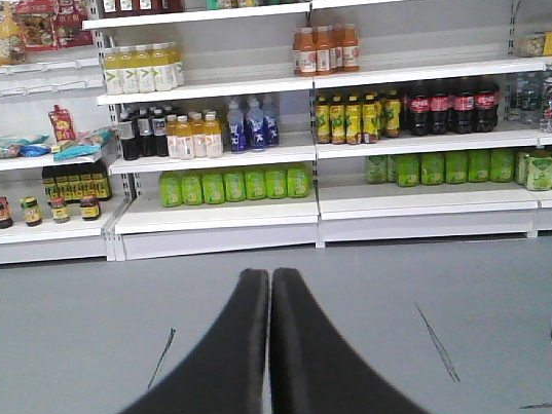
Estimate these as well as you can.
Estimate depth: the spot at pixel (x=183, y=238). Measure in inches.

86.5 inches

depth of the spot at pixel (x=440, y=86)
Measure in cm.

220.3 centimeters

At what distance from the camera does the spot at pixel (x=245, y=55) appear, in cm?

227.5 centimeters

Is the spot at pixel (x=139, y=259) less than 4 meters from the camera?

yep

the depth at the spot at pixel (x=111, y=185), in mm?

2526 millimeters

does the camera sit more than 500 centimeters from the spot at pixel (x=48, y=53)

nope

